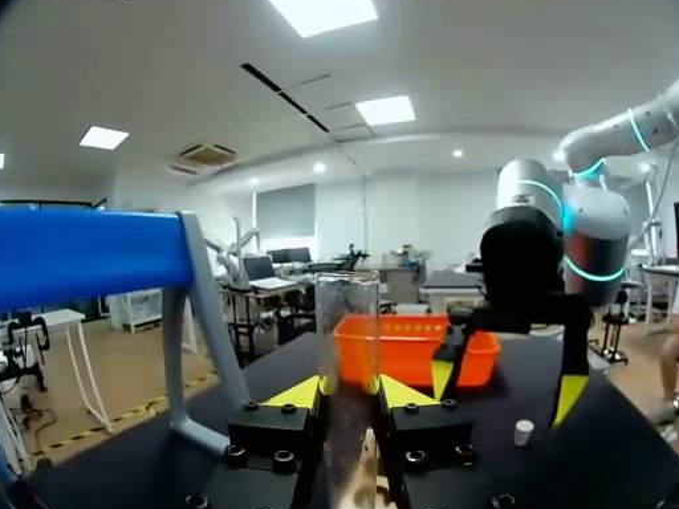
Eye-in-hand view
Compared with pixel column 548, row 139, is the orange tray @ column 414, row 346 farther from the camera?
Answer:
No.
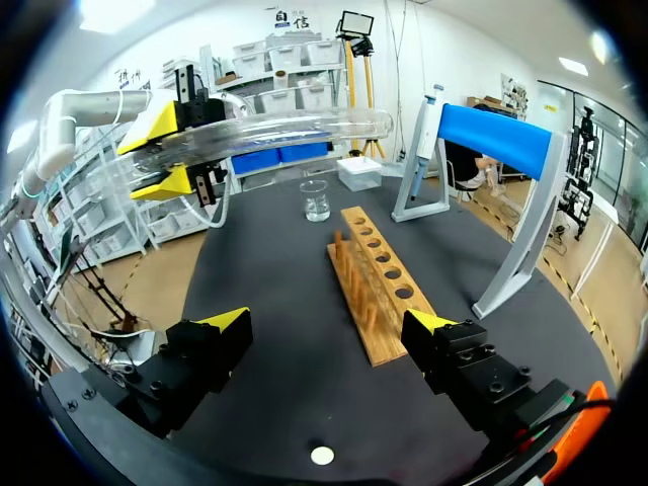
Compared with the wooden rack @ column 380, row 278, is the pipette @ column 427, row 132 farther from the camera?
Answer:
Yes.
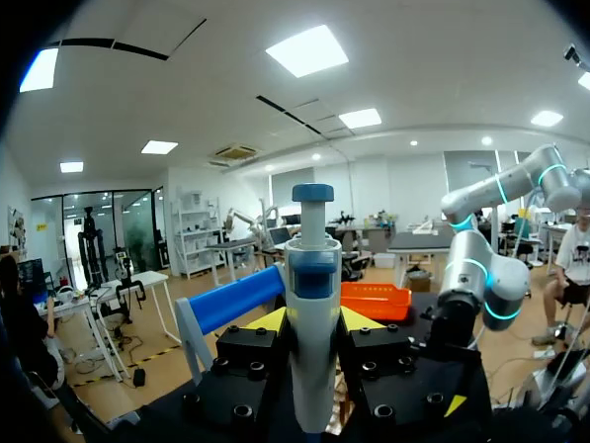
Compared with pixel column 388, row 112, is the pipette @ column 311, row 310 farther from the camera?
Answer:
No.
